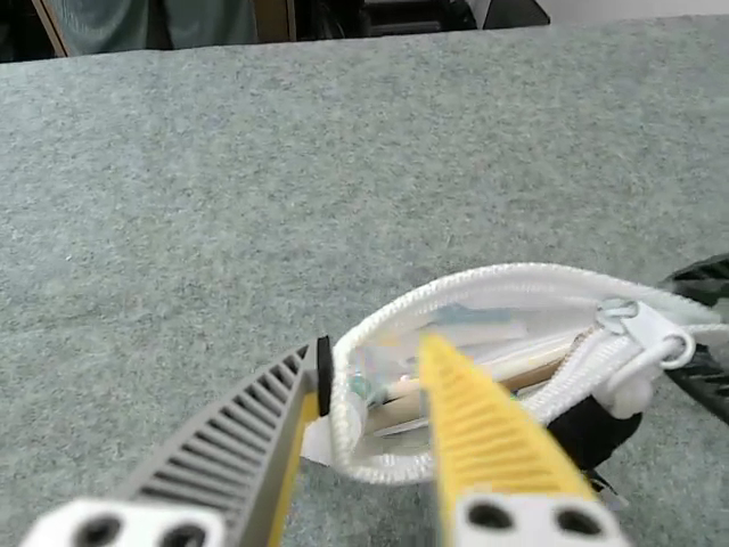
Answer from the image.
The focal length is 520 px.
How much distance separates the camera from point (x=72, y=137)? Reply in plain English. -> The camera is 44 centimeters from point (x=72, y=137).
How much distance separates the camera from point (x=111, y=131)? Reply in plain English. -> The camera is 44 centimeters from point (x=111, y=131).
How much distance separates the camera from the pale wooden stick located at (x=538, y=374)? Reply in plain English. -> The camera is 15 centimeters from the pale wooden stick located at (x=538, y=374).
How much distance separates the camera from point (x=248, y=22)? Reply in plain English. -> The camera is 93 centimeters from point (x=248, y=22).
